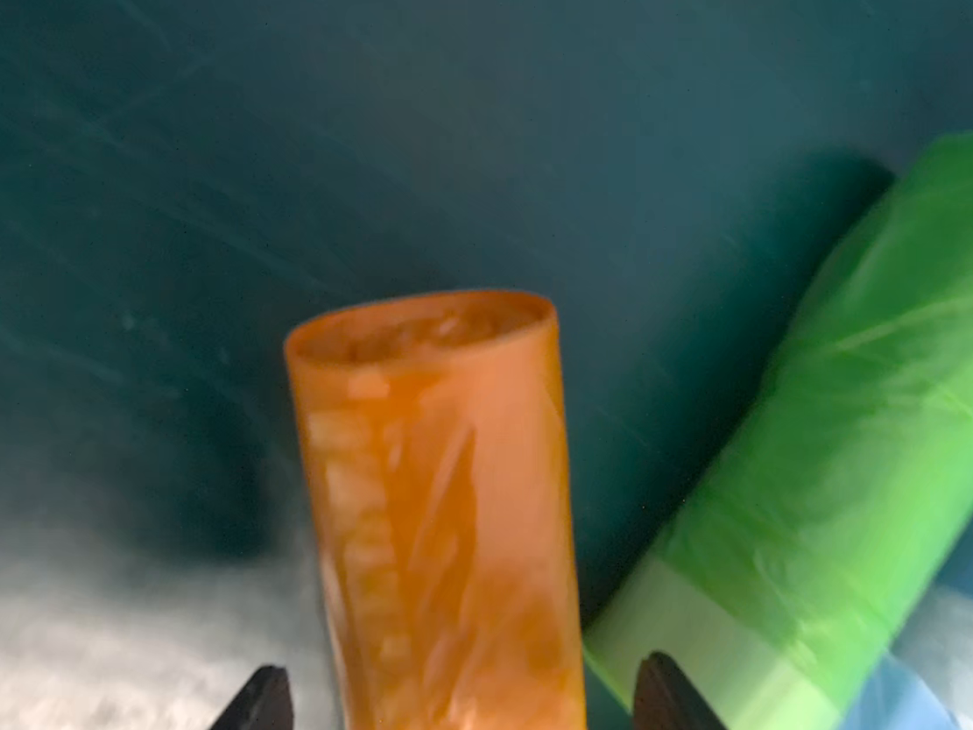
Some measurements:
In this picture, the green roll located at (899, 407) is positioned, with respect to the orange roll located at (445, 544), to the right.
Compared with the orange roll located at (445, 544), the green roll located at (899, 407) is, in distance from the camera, farther.
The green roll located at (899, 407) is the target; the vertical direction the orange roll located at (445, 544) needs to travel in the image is up.
